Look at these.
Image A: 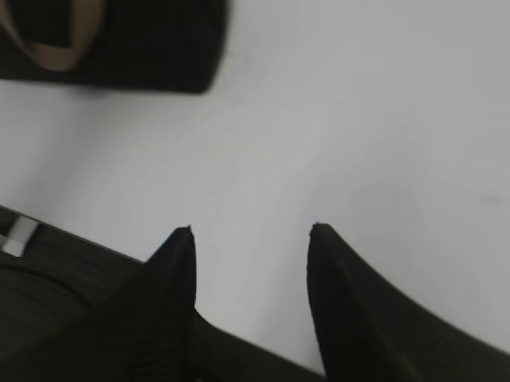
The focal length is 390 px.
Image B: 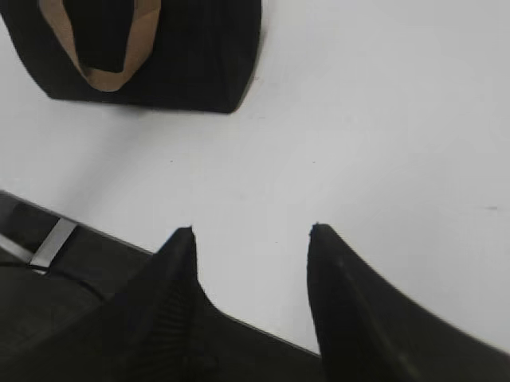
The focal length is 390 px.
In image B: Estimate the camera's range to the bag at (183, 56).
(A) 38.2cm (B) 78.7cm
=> A
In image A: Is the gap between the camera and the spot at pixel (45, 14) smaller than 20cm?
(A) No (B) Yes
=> A
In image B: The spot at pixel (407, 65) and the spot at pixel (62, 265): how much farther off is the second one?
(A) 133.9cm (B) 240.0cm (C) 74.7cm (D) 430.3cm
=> C
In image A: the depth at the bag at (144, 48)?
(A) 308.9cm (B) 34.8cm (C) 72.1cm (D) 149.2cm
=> B
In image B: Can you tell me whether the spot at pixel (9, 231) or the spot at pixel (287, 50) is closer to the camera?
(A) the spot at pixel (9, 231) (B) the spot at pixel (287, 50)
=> B
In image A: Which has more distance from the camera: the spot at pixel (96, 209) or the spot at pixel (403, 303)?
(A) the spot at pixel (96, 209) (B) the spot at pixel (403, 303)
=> A
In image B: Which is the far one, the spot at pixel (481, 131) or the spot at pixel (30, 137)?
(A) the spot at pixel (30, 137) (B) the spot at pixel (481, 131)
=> A
